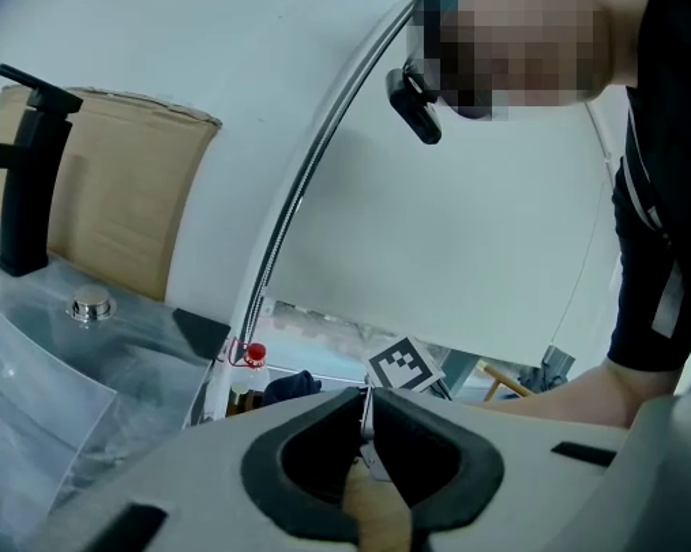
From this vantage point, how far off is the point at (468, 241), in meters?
0.557 m
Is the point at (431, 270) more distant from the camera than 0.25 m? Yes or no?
yes
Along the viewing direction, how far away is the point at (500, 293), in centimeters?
65.3 cm
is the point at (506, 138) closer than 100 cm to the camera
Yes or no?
yes
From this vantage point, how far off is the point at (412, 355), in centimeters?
20.0 cm
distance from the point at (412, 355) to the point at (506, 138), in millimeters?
807 mm
